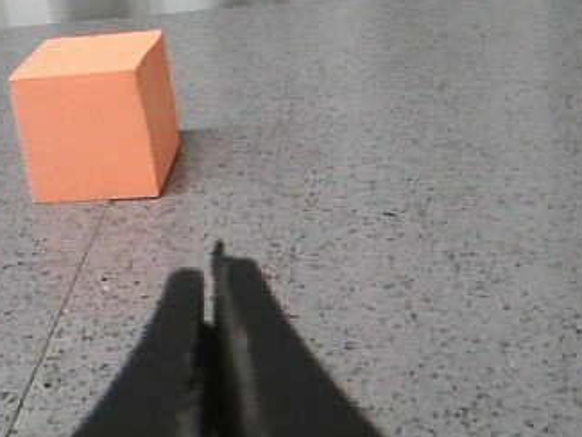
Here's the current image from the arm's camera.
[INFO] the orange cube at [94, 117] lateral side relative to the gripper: left
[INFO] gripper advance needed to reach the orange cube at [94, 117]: 10in
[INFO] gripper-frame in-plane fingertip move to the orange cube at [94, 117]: 2in to the left, 3in down
